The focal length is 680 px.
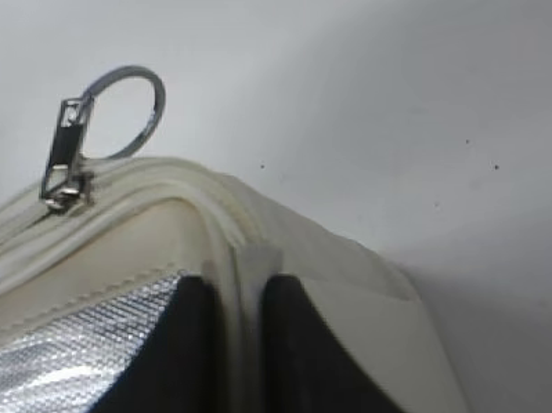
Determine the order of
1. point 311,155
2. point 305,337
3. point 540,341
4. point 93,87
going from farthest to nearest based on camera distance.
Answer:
point 93,87 → point 311,155 → point 540,341 → point 305,337

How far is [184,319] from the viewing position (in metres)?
0.099

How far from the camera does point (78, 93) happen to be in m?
0.308

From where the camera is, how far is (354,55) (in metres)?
0.241

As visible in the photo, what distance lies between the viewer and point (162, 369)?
8.7 cm

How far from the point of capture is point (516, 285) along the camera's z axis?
0.198 metres

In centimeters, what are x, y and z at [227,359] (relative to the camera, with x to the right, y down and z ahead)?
(-0.7, 2.3, 10.2)

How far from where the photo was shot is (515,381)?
192mm

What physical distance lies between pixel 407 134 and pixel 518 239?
4.9 cm

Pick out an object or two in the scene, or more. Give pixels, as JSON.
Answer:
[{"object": "slider", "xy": [64, 180]}]

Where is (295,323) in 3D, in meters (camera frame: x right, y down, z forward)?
(0.003, 0.017, 0.099)

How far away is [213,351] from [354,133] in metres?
0.144

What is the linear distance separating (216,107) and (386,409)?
0.200 meters

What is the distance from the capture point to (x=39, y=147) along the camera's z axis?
0.313 m

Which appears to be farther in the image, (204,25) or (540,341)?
(204,25)

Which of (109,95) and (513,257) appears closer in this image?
(513,257)

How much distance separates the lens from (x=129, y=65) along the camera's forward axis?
11.66 inches

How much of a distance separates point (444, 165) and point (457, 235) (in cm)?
2.3
